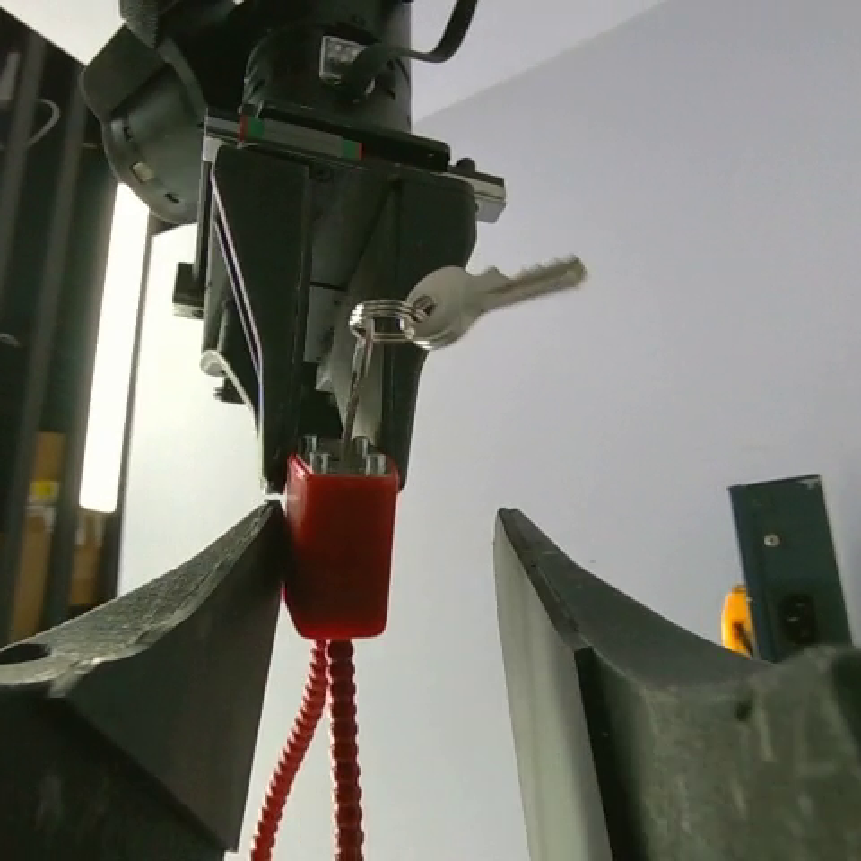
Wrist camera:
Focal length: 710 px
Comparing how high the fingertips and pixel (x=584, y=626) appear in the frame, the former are higher.
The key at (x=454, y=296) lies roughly 50 mm from the fingertips.
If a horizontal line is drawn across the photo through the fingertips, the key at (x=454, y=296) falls above it.
